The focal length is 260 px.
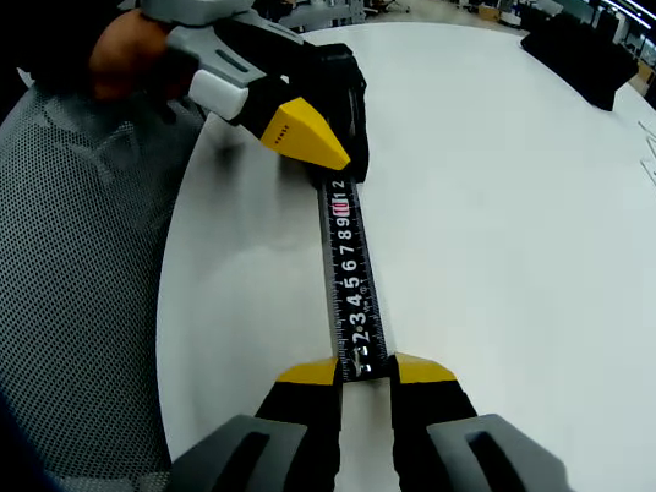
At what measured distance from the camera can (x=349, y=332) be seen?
12.2cm

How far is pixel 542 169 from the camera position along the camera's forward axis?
162mm

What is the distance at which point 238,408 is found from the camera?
124 mm

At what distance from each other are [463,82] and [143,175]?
14.26 inches

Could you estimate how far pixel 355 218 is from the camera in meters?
0.154

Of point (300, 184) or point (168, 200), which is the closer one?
point (300, 184)

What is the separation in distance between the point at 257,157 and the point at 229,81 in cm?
10.9

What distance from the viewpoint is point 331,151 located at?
13.3cm

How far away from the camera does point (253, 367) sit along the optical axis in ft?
0.442

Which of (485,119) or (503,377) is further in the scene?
(485,119)

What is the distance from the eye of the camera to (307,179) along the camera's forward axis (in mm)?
190

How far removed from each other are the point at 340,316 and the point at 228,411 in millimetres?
93

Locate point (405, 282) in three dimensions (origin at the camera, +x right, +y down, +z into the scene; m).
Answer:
(0.044, 0.021, 0.143)

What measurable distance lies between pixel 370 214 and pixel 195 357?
15.0 centimetres

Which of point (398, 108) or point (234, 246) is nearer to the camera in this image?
point (234, 246)

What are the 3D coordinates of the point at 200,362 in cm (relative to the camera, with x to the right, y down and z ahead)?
(-8.3, 7.4, 14.0)

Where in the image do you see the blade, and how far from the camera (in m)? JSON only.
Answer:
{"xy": [349, 273], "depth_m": 0.136}

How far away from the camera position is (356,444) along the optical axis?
4.21 inches
